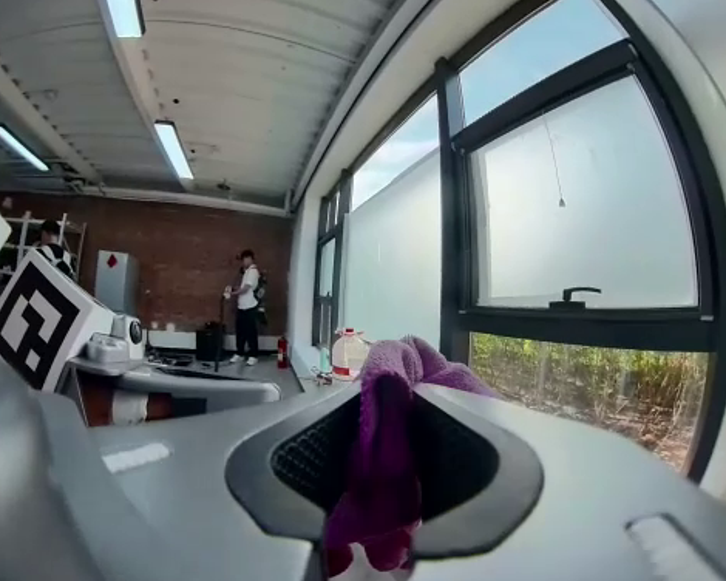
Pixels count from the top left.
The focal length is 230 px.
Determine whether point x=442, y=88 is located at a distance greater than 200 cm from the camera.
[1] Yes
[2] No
2
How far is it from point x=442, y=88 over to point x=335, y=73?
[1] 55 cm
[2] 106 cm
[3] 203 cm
2
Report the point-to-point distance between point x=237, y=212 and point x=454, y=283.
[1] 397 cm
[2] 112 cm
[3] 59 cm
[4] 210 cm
1
